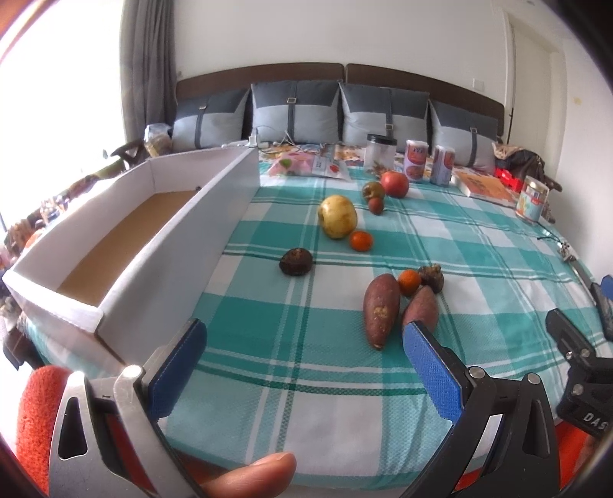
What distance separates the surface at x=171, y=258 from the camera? approx. 7.9 inches
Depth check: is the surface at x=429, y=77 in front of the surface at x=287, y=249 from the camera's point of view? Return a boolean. false
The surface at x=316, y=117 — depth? approx. 48.7 inches
